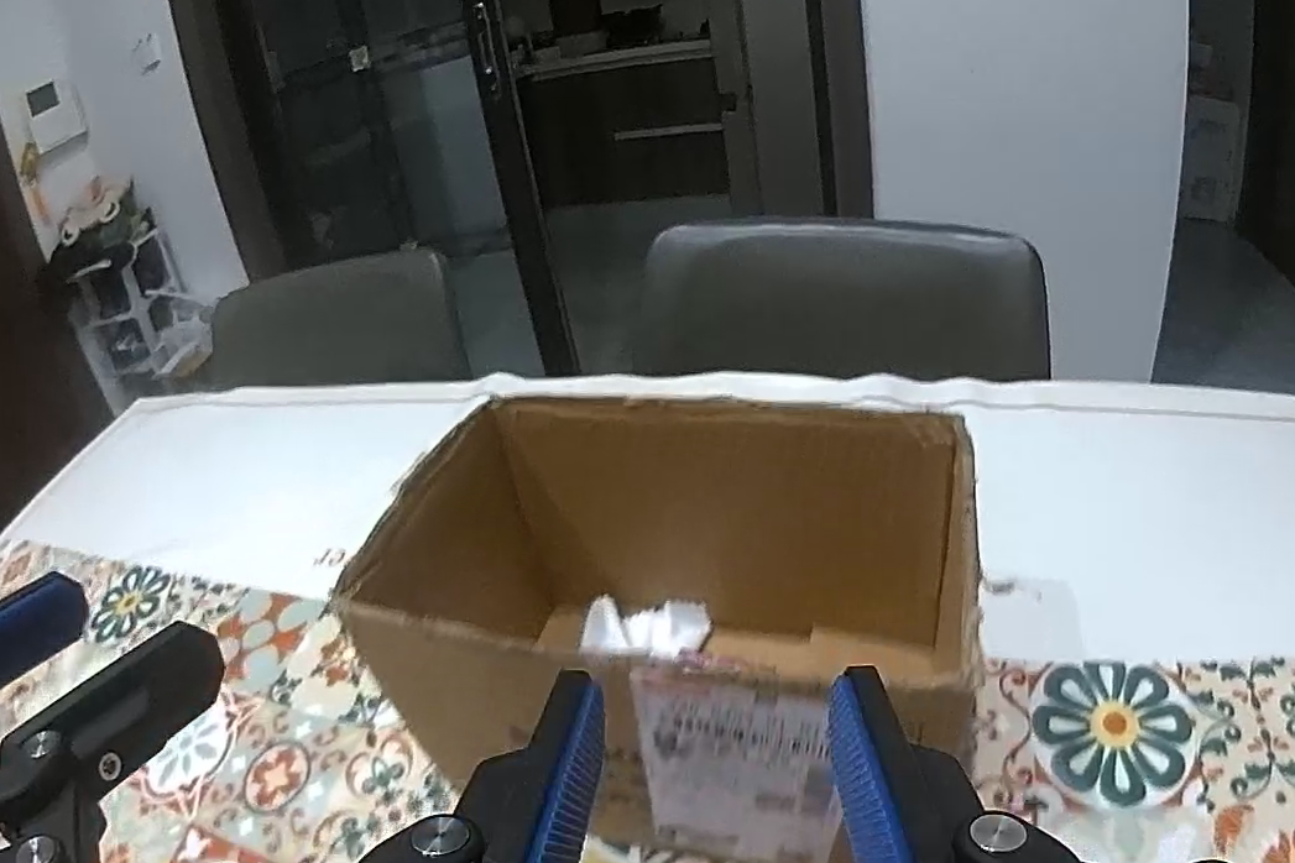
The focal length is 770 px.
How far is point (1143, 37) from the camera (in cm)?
97.7
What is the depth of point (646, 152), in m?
3.16
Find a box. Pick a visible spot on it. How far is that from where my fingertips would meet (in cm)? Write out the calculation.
Where the fingertips would meet: pixel (719, 699), depth ≈ 12.9 cm
Box: pixel (823, 533), depth ≈ 35.7 cm
Forward = object depth − fingertip depth = 35.7 − 12.9 = 22.8 cm
Right of the fingertips ≈ 5.1 cm
Down from the fingertips ≈ -1.6 cm
Distance = √(forward² + right² + down²) = √(22.8² + 5.1² + (-1.6)²) = 23.4 cm
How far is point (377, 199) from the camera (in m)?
1.62
